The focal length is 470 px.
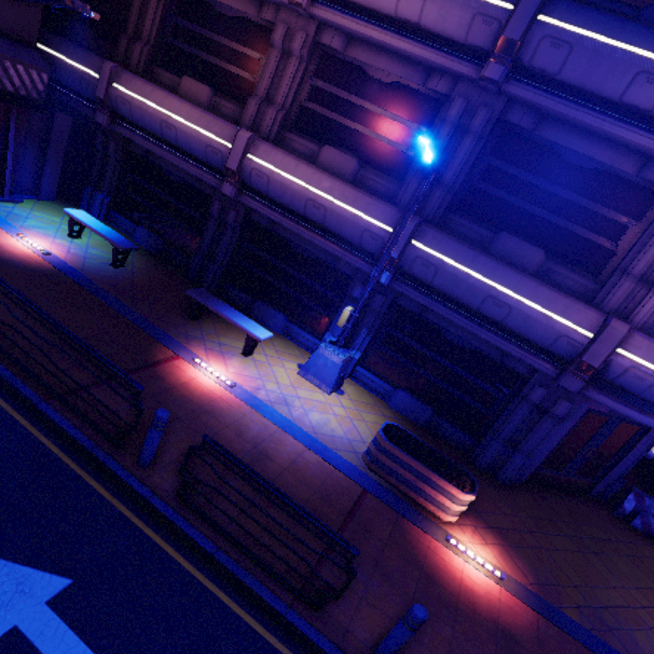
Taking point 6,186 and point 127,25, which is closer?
point 6,186

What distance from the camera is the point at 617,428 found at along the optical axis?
13.1m

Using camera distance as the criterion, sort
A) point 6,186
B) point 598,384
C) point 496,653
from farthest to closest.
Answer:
point 6,186, point 598,384, point 496,653

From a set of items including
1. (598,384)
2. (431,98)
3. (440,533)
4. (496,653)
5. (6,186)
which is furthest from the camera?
(6,186)

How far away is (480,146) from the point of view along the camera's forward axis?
1166 centimetres

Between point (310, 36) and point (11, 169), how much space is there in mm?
9267

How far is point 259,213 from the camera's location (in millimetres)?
13857

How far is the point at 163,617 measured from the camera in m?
5.31

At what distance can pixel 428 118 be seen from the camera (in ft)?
40.2

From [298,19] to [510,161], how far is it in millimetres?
6314

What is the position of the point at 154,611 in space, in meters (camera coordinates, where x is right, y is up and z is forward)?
(-2.12, -3.49, 5.32)

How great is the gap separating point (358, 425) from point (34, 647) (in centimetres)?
810

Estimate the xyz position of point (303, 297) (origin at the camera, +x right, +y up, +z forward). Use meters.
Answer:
(-0.78, 0.82, 14.08)

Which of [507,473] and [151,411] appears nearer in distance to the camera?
[151,411]

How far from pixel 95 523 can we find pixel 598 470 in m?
13.4

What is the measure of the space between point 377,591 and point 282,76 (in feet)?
40.6

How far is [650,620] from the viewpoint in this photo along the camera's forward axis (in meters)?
10.0

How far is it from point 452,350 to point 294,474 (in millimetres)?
6103

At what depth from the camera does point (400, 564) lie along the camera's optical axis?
7.90 meters

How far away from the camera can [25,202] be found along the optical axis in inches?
560

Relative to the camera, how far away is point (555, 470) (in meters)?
13.2

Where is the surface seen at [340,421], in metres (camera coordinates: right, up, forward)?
(0.26, -2.31, 11.28)

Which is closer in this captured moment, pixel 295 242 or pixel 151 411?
pixel 151 411
